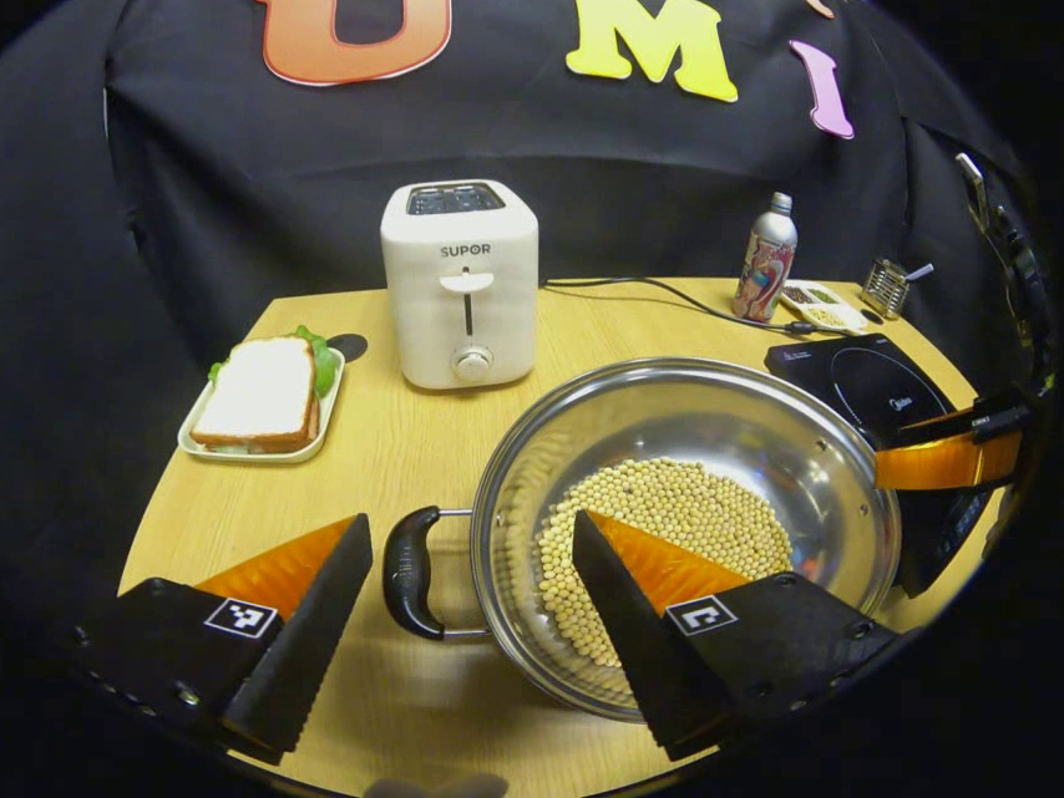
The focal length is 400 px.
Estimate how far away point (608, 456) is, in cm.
25.4
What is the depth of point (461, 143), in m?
0.470
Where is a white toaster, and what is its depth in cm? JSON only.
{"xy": [457, 223], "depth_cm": 25.7}
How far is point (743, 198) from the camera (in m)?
0.565
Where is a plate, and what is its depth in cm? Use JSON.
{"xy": [191, 447], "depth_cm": 24.7}
